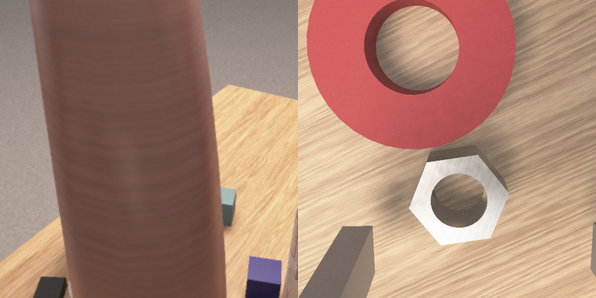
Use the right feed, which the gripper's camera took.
[request] Does the direction the gripper faces take it within 50 millimeters of the roll of tape? Yes or no?
[reply] No
[request] I need the approach-axis distance from the fingertips to the nut. [mm] Tell me briefly.
[reply] About 11 millimeters.
[request] how far up or down should you move the gripper, in its own frame, to line up on the nut? [mm] Tell me briefly.
[reply] A correction of 5 millimeters up.
[request] What's the sideways correction so the jaws line up with the nut? [mm] Tell me briefly.
[reply] Looks like 6 millimeters left.
[request] The roll of tape is how far from the camera? [mm] Tell me briefly.
[reply] 130 millimeters.
